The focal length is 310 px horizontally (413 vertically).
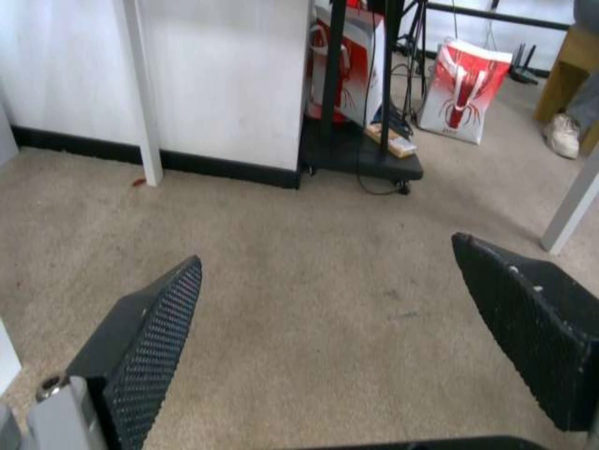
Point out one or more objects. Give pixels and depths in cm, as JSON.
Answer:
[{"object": "black stand", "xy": [355, 157], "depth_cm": 101.9}]

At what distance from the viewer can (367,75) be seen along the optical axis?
38.53 inches

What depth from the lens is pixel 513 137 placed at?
1.576m

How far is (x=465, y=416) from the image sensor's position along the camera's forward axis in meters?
0.543

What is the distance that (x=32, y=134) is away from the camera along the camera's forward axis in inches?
37.75

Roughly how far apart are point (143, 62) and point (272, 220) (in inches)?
18.11

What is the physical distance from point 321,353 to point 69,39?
3.038ft

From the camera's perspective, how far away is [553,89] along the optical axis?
5.687ft

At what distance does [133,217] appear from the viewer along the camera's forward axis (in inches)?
32.03

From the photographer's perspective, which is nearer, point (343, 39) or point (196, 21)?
point (196, 21)

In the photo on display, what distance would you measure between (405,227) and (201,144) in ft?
2.152

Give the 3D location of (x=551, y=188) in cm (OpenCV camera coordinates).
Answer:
(102.0, -12.9, 122.4)

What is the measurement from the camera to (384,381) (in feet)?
1.890

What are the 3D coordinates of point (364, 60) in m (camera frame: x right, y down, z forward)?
(0.204, -0.403, 0.958)

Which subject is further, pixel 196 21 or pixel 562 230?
pixel 562 230

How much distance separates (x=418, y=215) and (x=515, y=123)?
3.964 feet

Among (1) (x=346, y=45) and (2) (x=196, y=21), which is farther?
(1) (x=346, y=45)

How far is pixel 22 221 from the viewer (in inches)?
29.82
